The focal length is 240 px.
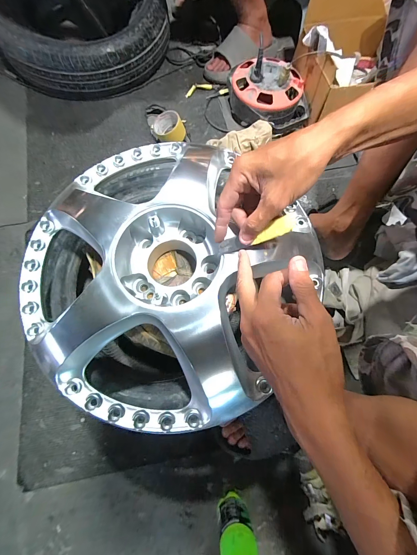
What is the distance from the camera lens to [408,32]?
0.37m

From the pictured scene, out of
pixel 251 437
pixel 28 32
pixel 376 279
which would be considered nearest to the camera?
pixel 251 437

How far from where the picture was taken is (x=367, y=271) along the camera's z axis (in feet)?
1.93

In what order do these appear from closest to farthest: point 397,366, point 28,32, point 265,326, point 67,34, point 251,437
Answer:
point 265,326, point 397,366, point 251,437, point 28,32, point 67,34

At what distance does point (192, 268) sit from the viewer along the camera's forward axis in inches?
16.20

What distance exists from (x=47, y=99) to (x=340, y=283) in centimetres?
105.0

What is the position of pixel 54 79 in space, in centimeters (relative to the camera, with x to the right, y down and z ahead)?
(-45.7, -58.7, 70.9)

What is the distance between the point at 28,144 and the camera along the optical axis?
2.357ft

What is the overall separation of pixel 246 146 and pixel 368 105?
0.49 meters

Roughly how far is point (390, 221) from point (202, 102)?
67.4 cm

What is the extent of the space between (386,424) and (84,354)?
336 mm

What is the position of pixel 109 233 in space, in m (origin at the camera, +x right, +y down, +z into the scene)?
(-0.135, -0.060, 0.326)

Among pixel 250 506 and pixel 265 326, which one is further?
pixel 250 506

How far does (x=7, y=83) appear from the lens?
2.635ft

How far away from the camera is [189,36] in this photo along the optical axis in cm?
97.1

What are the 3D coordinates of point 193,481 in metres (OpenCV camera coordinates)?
(-0.030, 0.404, 0.473)

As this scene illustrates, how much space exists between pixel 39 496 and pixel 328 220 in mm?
795

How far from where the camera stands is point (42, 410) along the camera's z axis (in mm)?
505

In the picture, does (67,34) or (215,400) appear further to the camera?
(67,34)

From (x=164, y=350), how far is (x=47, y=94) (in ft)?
3.09

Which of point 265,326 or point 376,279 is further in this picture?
point 376,279

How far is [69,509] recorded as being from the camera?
451 mm

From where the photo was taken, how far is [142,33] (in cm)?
70.4
